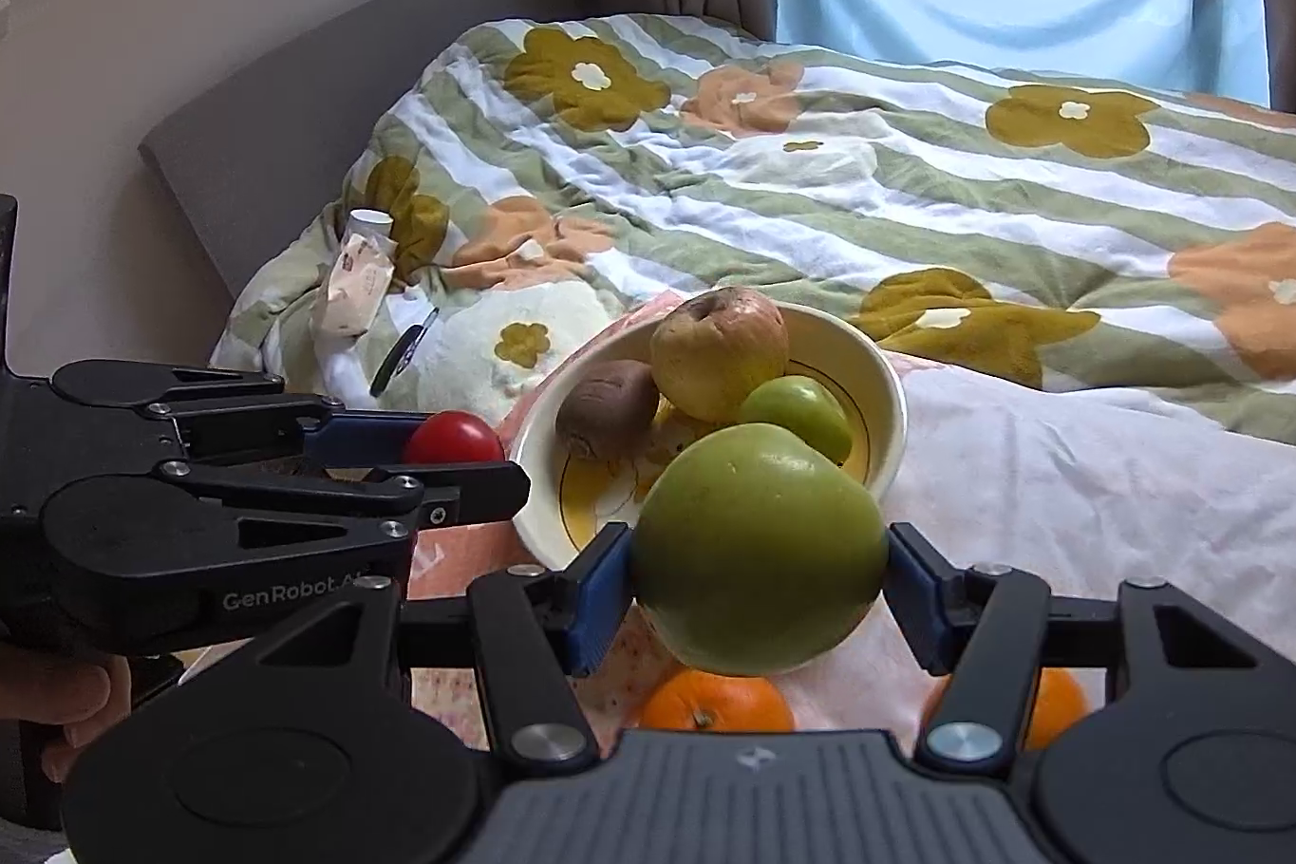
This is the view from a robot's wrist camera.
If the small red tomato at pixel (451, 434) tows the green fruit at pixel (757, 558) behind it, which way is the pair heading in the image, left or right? Left
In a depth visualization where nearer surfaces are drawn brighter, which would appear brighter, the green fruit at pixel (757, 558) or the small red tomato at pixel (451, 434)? The green fruit
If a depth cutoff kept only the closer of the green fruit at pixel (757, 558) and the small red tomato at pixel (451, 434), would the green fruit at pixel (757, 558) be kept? Yes
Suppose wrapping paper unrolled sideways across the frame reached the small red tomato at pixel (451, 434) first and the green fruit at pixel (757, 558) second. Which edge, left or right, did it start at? Left
